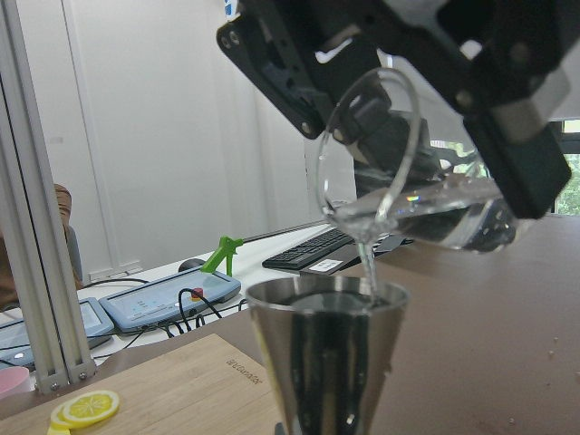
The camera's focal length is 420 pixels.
Give me the depth of the steel measuring cup at (326, 353). Roughly is fine.
Somewhere near 12cm.
From where the camera stands, is the spot at (258, 374) or the spot at (117, 116) closer?
That's the spot at (258, 374).
which one is more distant the spot at (97, 47) or the spot at (552, 193)
It would be the spot at (97, 47).
Compare the depth of the spot at (511, 370) and the spot at (473, 257); which is closer to the camera?
I'd say the spot at (511, 370).
Report the depth value at the spot at (390, 186). Roughly is fine.
The spot at (390, 186) sits about 14cm away.
Checking: how far is the steel measuring cup at (326, 353) from the spot at (473, 257)? Roughly is fine.
I get 84cm.
